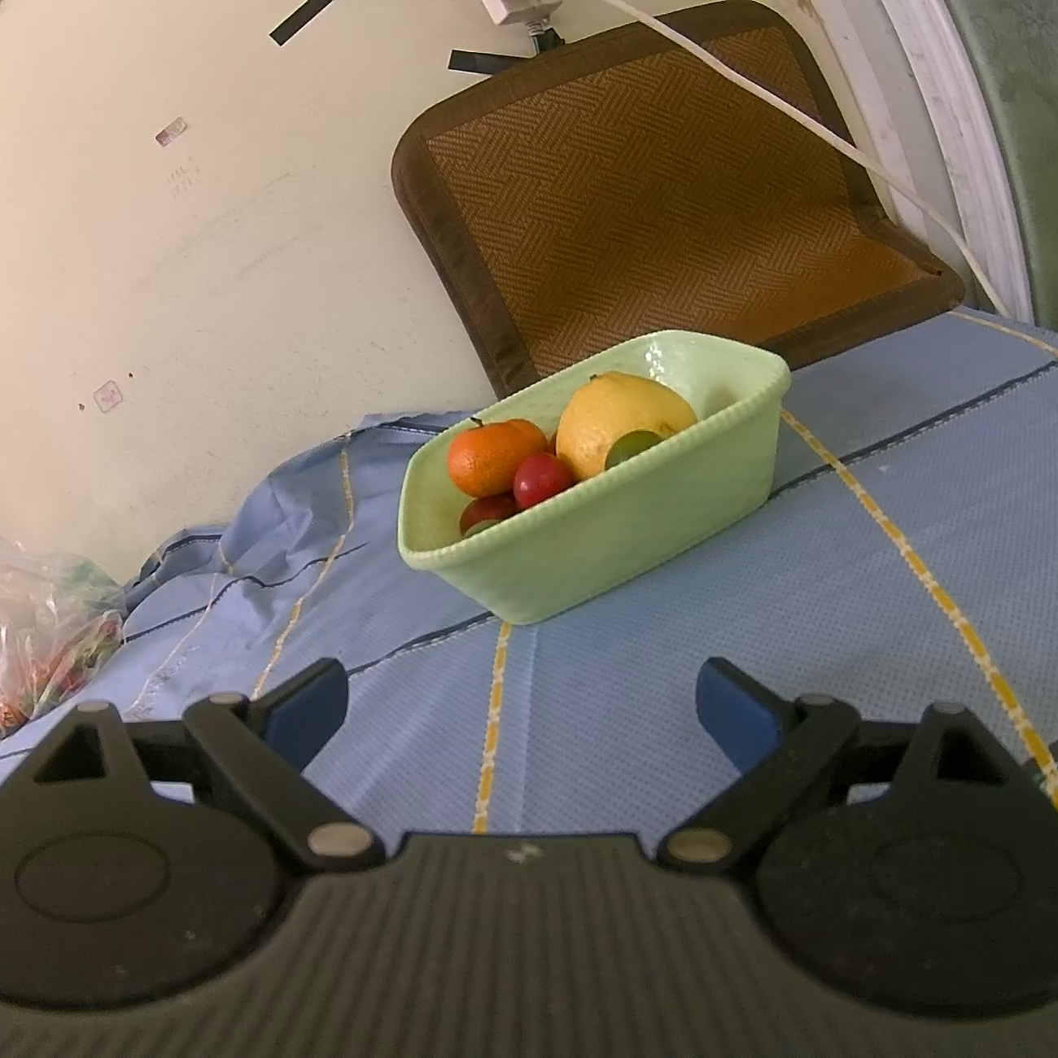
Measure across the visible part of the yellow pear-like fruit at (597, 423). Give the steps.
Actual size: about 5.7 cm
Edge pixels: (556, 445), (668, 387)
Size in pixels = sqrt((668 - 556)^2 + (445 - 387)^2) = 126 px
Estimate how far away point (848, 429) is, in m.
0.26
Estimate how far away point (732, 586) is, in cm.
21.2
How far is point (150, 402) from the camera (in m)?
0.50
